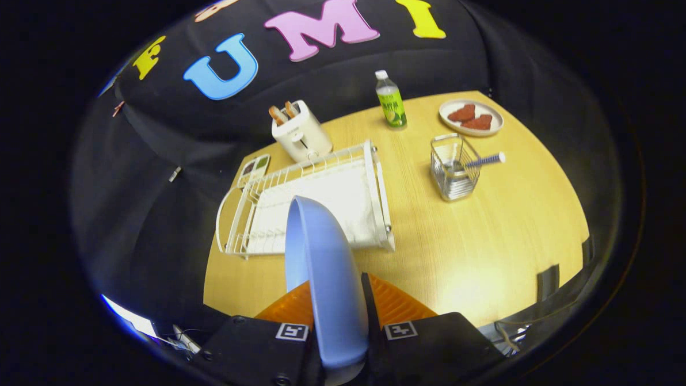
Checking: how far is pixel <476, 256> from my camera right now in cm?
Close to 25.1 cm.

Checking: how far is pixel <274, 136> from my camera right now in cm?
Close to 47.1 cm.

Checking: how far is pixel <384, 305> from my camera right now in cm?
Close to 8.5 cm.

